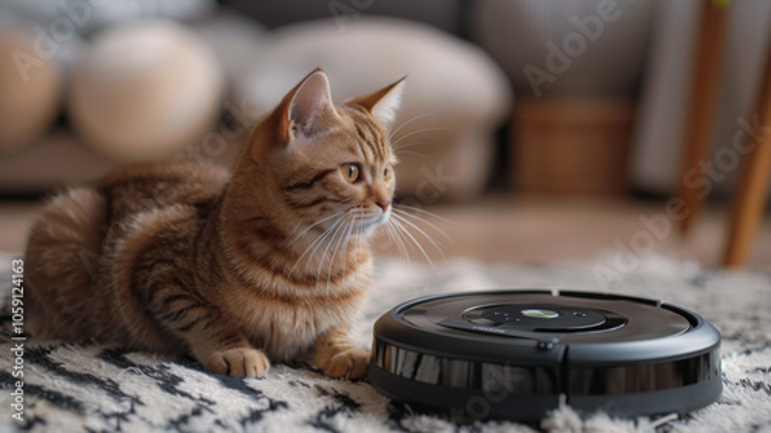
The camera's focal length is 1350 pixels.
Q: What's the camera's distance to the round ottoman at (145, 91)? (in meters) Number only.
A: 2.750
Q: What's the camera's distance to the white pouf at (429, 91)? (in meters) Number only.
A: 2.909
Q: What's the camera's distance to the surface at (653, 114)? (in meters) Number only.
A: 3.283
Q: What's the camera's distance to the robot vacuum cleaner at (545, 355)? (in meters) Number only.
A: 1.287
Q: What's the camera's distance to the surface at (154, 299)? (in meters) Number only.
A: 1.516
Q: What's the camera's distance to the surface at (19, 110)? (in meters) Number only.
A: 2.829
